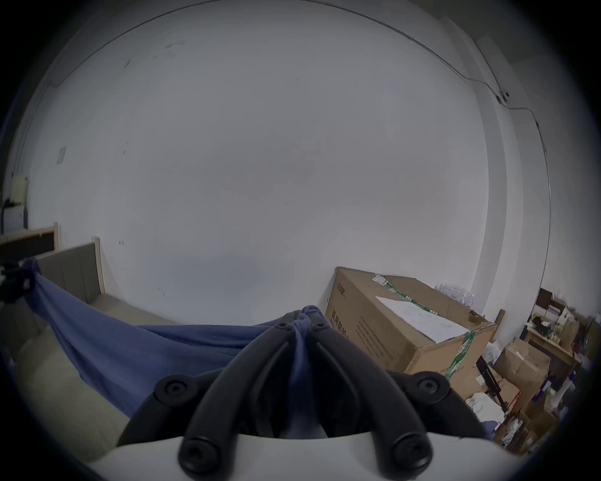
i need the depth for the spot at (399,214)
I need it in meters. Return JSON. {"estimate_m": 0.859}
Give me the depth of the spot at (160,259). I need it in meters. Return JSON. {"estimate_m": 0.755}
Out of the spot at (428,212) and the spot at (203,212), which one is the farther away? Return JSON. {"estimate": "spot at (428,212)"}
